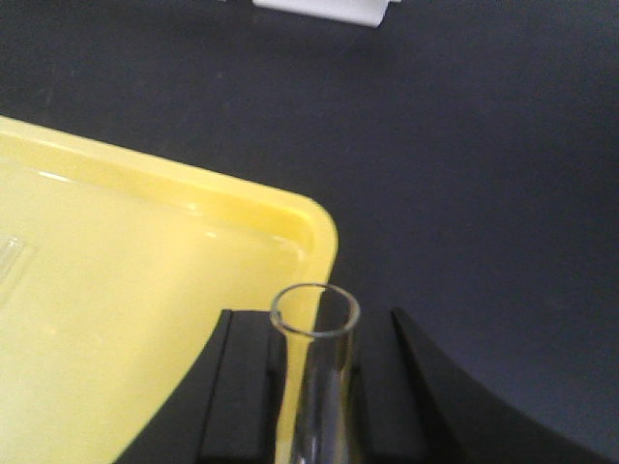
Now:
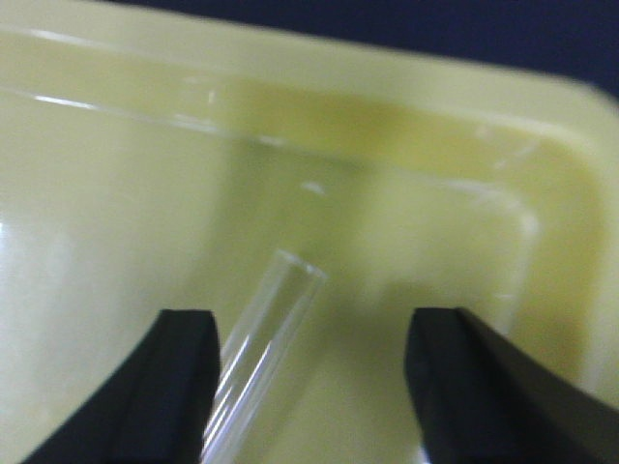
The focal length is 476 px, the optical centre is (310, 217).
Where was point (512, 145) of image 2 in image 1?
[289, 216]
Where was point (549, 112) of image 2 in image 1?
[300, 203]
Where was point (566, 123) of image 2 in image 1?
[306, 207]
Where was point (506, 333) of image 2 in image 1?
hidden
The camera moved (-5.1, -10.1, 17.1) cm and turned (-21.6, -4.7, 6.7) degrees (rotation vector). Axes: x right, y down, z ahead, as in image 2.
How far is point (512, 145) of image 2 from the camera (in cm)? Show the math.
Same point in image 1: (289, 216)
Lens distortion: small
Corrected for the turn = (289, 216) rotated by (21.6, 4.7, -6.7) degrees = (317, 28)
Parallax in x = 317 − 512 = -195 px
Pixels from centre = 317 − 310 = 7 px
Depth = (focal length × move right − pixels from centre × move ahead) / parallax = (476 × (-5.1) − 7 × 17.1) / (-195) = (-2427.6 − 119.7) / (-195) = -2547.3 / (-195) = 13.1 cm
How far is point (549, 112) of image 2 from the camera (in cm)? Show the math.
Same point in image 1: (300, 203)
Lens distortion: small
Corrected for the turn = (300, 203) rotated by (21.6, 4.7, -6.7) degrees = (327, 11)
Parallax in x = 327 − 549 = -222 px
Pixels from centre = 327 − 310 = 17 px
Depth = (focal length × move right − pixels from centre × move ahead) / parallax = (476 × (-5.1) − 17 × 17.1) / (-222) = (-2427.6 − 290.7) / (-222) = -2718.3 / (-222) = 12.2 cm
